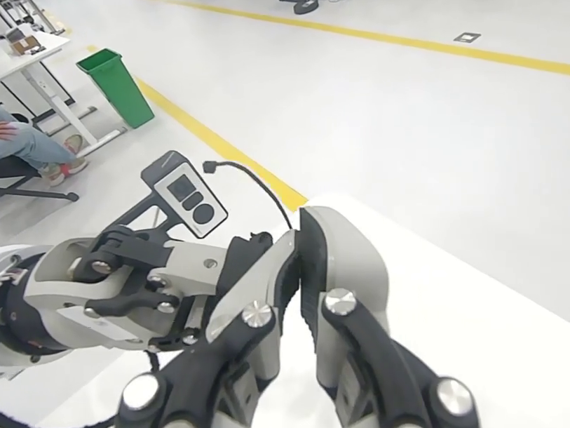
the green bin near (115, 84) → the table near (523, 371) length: 8 ft
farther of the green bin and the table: The green bin
